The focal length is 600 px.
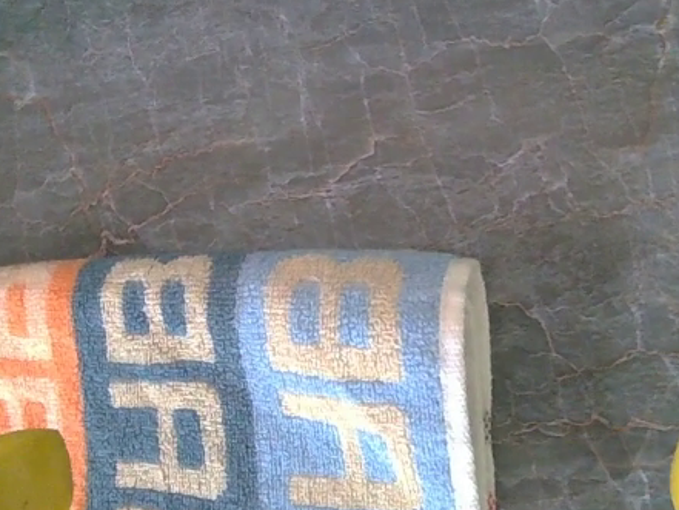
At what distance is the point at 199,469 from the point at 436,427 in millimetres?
79

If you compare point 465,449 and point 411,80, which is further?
point 411,80

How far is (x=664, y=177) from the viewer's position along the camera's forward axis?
0.158m

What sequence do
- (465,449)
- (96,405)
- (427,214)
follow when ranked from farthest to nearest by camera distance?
(96,405) → (427,214) → (465,449)

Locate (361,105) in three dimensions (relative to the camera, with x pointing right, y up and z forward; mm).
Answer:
(7, 47, 187)

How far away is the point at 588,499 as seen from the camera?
0.167 meters

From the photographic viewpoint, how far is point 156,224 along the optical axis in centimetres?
21.5

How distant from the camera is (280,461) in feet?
0.589

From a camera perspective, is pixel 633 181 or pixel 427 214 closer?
pixel 633 181

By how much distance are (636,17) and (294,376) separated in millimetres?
137

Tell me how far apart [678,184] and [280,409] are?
0.418 ft

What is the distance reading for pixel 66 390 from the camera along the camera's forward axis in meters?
0.205

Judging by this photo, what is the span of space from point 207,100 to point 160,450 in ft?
0.378

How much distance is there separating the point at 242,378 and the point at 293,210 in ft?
0.180

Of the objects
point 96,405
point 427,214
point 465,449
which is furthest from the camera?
point 96,405

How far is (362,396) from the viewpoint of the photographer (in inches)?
6.36

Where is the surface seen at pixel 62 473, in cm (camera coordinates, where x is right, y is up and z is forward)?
(-4.3, -3.4, 9.6)

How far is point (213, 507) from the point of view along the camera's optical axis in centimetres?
18.7

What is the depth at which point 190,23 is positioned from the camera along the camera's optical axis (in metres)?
0.208

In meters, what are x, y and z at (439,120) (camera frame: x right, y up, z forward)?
(0.030, 0.040, 0.179)

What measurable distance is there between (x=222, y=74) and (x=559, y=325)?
0.445ft

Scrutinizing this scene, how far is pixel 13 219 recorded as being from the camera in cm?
23.8

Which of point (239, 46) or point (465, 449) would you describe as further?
point (239, 46)
